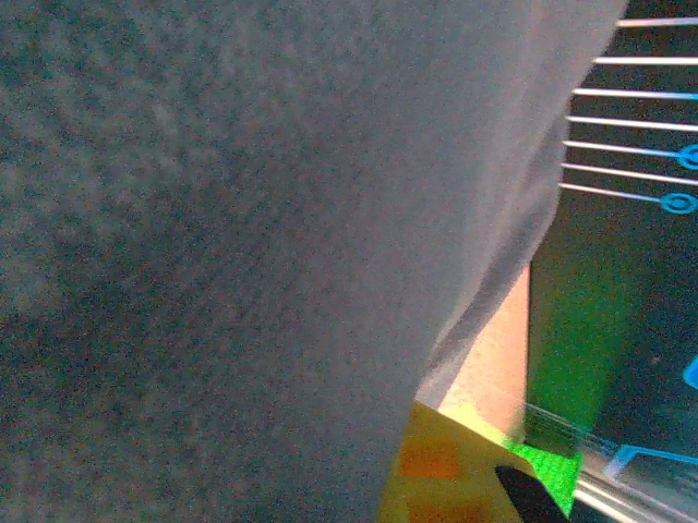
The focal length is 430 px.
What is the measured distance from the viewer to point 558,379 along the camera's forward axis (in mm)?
533

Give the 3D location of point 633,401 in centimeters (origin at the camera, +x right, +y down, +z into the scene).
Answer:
(32.6, 16.2, 48.2)

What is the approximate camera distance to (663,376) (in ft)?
1.346

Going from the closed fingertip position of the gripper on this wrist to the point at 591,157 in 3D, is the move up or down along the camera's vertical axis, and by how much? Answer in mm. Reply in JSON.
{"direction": "up", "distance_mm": 98}

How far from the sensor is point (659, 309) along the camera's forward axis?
33.8cm

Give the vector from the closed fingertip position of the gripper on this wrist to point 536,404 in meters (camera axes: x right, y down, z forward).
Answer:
(0.284, 0.186, 0.551)

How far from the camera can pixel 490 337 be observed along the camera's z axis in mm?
332

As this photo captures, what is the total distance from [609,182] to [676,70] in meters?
0.080

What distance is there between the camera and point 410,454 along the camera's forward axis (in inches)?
2.78

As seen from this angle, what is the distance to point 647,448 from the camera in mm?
564

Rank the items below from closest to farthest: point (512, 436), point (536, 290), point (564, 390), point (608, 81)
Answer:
point (608, 81), point (536, 290), point (564, 390), point (512, 436)

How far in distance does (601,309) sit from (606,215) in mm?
126

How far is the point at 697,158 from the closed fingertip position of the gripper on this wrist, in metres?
0.246

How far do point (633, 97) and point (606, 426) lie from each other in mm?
517

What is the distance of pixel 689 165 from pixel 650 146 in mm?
22

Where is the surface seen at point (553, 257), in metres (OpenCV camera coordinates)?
(0.171, -0.003, 0.353)

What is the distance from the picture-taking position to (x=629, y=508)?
76.7 cm

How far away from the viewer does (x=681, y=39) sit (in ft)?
0.616

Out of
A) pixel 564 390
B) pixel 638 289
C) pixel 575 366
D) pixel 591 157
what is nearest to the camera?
pixel 591 157

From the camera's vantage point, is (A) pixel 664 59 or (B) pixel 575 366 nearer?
(A) pixel 664 59

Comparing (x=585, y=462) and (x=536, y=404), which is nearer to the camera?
(x=536, y=404)

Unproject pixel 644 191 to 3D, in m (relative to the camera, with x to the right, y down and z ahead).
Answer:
(0.182, -0.043, 0.259)

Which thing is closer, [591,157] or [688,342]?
[591,157]

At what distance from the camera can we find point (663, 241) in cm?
28.2

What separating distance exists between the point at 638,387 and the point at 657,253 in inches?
9.18

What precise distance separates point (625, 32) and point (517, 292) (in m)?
0.220
